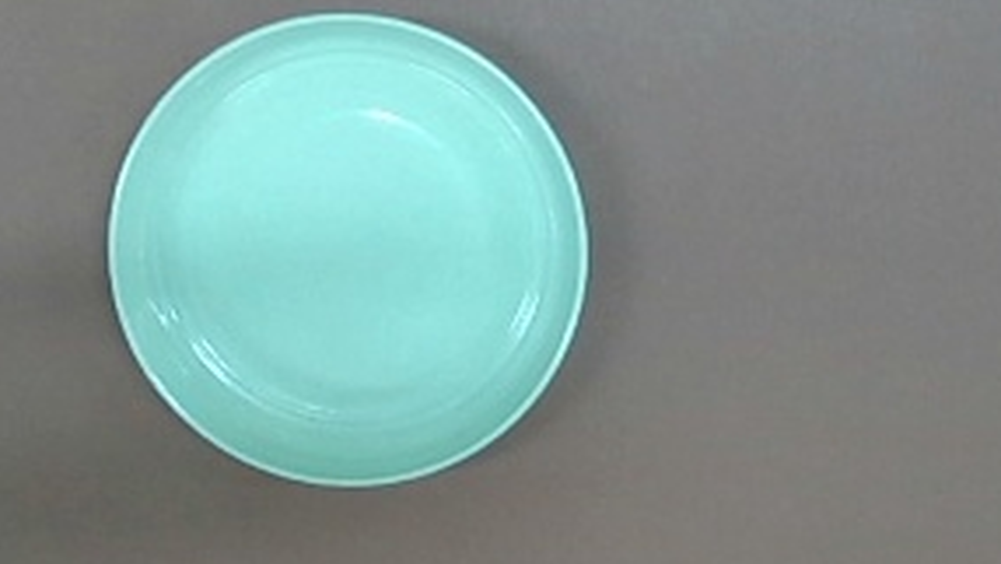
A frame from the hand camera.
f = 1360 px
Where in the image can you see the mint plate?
348,253
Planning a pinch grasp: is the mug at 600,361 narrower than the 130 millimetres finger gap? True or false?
I can't tell, because I don't see any mug.
